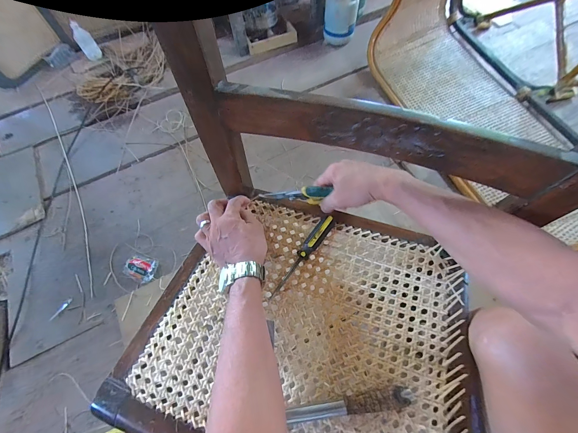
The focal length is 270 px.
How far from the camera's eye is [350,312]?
40.0cm

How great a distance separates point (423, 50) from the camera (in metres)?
1.193

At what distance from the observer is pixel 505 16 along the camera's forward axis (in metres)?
1.380

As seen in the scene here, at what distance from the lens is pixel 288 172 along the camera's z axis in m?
1.073

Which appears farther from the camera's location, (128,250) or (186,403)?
(128,250)

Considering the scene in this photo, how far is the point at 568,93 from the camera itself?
1.078m

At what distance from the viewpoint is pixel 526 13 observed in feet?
4.318

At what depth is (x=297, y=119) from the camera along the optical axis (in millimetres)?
315

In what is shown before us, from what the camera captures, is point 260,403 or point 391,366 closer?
point 260,403

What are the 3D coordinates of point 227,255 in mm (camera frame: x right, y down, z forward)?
(-93, 60, 401)

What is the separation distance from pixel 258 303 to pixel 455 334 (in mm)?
289

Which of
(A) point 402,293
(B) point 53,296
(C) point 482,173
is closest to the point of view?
(C) point 482,173

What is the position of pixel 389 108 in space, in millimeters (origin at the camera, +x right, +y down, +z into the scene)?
(107, -115, 282)

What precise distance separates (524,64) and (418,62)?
52.3cm

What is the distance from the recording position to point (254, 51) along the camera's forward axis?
1.313 meters

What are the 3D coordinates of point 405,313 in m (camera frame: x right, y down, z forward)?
(0.175, 0.146, 0.398)

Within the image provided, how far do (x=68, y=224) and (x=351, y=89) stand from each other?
4.083ft

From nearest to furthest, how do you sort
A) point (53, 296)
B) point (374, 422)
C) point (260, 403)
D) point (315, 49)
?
point (260, 403) → point (374, 422) → point (53, 296) → point (315, 49)

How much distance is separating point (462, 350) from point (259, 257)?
315 millimetres

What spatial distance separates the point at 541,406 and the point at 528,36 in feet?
5.697

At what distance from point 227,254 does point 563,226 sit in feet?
3.311

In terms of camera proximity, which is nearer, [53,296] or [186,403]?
[186,403]

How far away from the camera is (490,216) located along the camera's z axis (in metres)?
0.288
